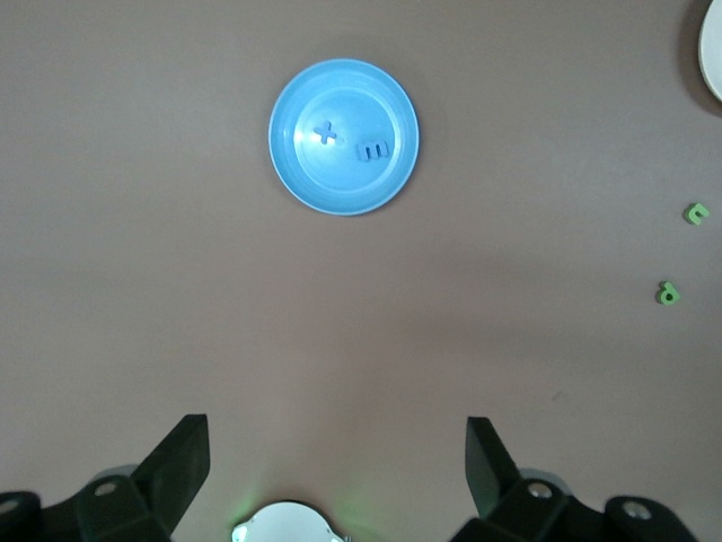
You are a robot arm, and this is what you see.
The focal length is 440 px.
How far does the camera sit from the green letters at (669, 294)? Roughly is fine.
63 cm, roughly.
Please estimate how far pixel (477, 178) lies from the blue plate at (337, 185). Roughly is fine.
Straight line: 20 cm.
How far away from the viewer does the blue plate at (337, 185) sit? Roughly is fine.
Looks like 61 cm.
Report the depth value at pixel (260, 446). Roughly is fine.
I'd say 70 cm.
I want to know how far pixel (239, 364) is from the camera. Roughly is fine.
Around 67 cm.
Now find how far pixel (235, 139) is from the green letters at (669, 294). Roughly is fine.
About 66 cm, straight-line.
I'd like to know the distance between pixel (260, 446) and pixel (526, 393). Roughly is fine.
It's about 43 cm.
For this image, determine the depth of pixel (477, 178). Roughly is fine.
Estimated at 61 cm.
